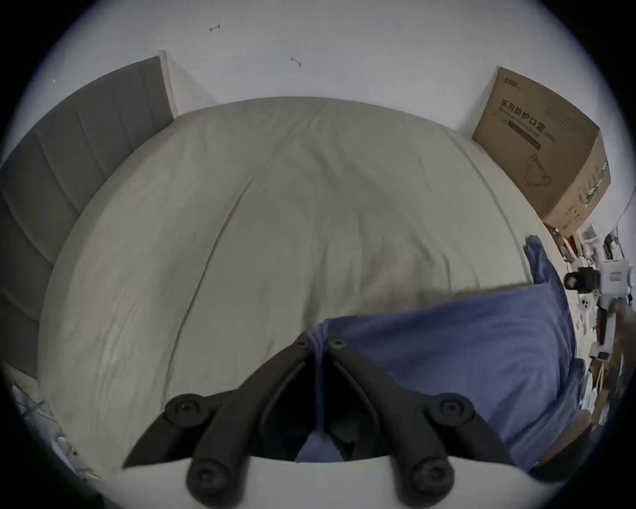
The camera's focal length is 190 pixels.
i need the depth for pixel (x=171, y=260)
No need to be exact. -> about 18 cm
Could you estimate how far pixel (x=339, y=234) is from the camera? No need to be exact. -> about 21 cm
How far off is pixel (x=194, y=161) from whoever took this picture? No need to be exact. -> about 29 cm
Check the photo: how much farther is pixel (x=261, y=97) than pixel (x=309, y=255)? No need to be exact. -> about 41 cm
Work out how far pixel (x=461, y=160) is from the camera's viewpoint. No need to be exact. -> about 40 cm
